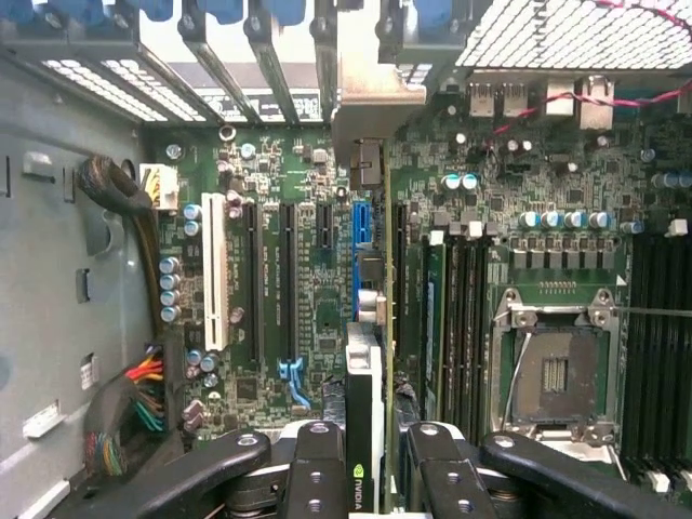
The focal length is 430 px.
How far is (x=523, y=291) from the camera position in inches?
9.78

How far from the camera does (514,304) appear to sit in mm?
248

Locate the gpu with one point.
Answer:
[377,325]

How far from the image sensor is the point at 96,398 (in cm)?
18.7

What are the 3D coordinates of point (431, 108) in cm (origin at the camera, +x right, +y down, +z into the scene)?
(4.8, -8.6, 23.4)

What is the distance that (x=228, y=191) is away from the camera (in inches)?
9.08

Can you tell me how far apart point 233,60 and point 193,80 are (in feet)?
0.095

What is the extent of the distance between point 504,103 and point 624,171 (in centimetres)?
8.5

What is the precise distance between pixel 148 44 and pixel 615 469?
1.036 feet

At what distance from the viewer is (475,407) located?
0.250 metres

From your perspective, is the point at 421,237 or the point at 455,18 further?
the point at 421,237

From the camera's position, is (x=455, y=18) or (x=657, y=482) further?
(x=657, y=482)

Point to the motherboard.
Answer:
(315, 314)

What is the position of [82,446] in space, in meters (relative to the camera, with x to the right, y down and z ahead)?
(-0.113, 0.078, 0.181)

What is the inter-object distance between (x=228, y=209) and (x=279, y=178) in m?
0.033

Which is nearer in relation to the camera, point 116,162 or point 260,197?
point 116,162

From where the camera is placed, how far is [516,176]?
0.242m

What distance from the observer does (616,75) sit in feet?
0.677

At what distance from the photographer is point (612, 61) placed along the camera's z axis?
19.5 centimetres

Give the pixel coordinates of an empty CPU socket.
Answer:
[551,373]
